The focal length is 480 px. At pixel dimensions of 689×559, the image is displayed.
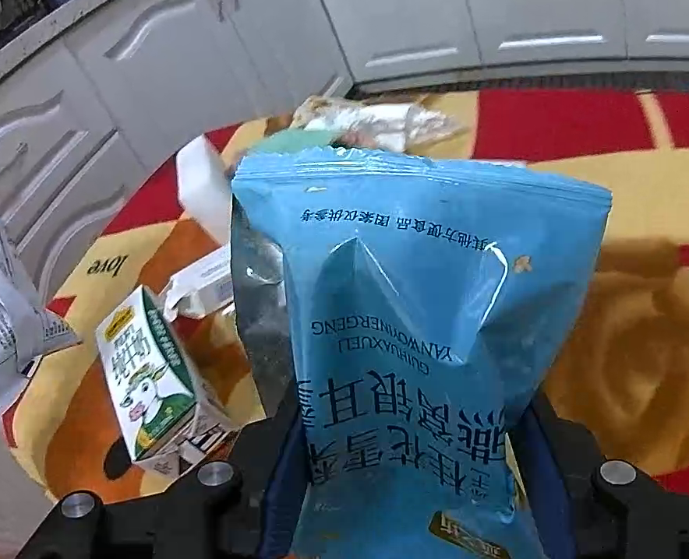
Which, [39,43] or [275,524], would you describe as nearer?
[275,524]

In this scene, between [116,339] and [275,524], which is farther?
[116,339]

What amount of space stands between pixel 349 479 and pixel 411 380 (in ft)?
0.11

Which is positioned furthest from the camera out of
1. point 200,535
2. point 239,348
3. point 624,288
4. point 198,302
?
point 239,348

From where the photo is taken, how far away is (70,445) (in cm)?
27.6

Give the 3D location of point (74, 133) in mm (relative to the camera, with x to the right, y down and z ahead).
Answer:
(-481, -246, 722)

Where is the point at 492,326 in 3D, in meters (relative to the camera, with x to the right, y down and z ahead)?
(0.026, 0.008, 0.082)

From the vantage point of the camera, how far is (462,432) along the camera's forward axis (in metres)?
0.09

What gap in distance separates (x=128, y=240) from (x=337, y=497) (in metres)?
0.40

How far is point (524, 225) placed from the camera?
0.248ft

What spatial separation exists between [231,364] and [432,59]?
140.6 cm

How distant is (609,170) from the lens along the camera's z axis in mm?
255

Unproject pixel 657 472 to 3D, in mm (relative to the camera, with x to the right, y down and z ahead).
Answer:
(117, 76, 145)

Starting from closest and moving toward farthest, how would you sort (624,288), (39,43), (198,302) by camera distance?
(624,288)
(198,302)
(39,43)

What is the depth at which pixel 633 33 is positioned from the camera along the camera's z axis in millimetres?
1070

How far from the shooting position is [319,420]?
0.10 metres

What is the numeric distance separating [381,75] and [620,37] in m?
0.79

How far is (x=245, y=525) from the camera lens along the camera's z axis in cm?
7.2

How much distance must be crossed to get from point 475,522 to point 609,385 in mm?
112

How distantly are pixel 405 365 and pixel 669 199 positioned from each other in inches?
8.82

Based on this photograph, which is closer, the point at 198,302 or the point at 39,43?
the point at 198,302

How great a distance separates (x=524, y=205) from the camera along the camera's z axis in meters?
0.07

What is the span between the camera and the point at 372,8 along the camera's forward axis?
133.8 cm
